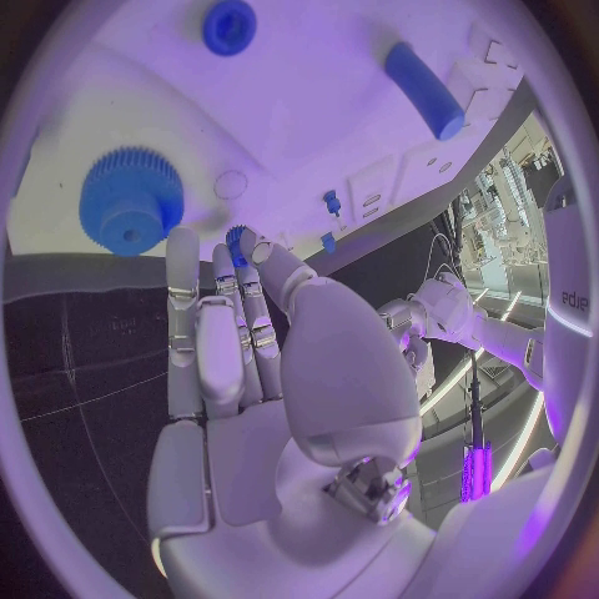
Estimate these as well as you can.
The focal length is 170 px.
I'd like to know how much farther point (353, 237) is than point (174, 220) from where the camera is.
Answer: 26.6 centimeters
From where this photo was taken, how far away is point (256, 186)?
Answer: 11.4 centimeters
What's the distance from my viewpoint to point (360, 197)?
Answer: 17.4 centimeters
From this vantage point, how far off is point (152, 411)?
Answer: 43.7 centimeters
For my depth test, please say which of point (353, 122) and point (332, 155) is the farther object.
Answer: point (332, 155)
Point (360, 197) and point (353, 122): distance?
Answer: 11.2 centimeters
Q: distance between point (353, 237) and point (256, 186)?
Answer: 28.8 centimeters
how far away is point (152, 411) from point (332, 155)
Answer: 76.6 centimeters
